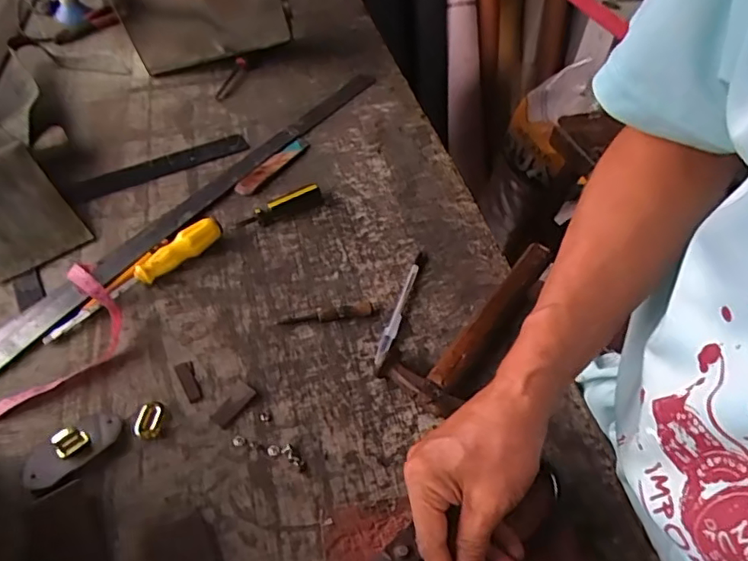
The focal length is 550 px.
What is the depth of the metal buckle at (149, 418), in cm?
46.8
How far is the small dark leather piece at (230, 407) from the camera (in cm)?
48.1
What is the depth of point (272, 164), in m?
0.70
